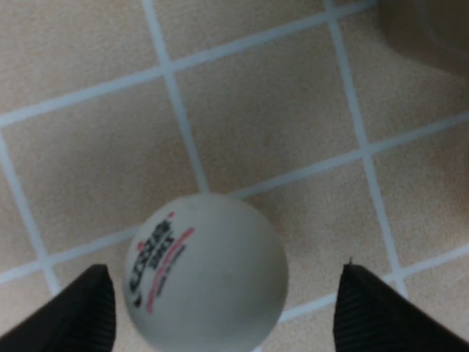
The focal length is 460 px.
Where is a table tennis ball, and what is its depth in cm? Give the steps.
Location: (206, 280)
Edge pixels: (124, 278), (287, 278)
Span in the image = 287 − 124 = 163 px
True span ≈ 3.7 cm
Distance = focal length × true span / span in the image = 460 × 3.7 / 163 = 10.4 cm
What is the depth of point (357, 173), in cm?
13.7
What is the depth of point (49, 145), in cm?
12.6
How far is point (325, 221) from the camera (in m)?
0.137
